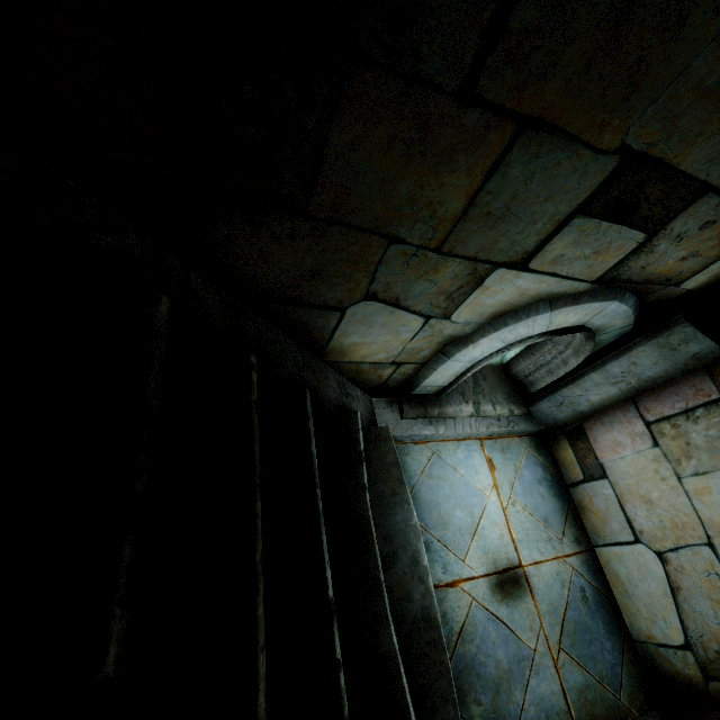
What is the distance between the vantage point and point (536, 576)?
2404 millimetres

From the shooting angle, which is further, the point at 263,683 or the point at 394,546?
the point at 394,546

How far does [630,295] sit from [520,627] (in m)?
2.06

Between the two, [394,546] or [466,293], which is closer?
[466,293]

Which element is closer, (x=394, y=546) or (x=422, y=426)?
(x=394, y=546)

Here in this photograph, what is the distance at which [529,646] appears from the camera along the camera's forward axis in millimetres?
2162

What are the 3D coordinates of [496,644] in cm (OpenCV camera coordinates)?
(80, 166, 210)

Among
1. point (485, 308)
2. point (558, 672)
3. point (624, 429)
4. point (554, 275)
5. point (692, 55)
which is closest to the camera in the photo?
point (692, 55)

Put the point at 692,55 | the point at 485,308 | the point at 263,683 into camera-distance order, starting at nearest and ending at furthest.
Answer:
the point at 263,683 → the point at 692,55 → the point at 485,308

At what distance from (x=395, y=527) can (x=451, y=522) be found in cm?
60

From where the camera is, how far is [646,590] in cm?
236

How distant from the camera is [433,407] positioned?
259 centimetres

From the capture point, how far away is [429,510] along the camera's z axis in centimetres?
238

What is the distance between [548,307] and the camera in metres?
1.89

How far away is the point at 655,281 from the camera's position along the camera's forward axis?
1894 mm

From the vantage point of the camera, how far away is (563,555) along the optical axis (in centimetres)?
256

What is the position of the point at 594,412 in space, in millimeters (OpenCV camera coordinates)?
(1703, 380, 2613)

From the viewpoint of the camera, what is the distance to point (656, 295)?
2018 millimetres

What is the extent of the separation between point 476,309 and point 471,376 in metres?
1.15

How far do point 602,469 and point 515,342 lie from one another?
4.48 feet

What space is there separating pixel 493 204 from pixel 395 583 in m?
1.80

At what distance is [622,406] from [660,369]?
441 mm

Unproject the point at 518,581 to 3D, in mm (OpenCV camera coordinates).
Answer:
(1030, 1440, 2346)
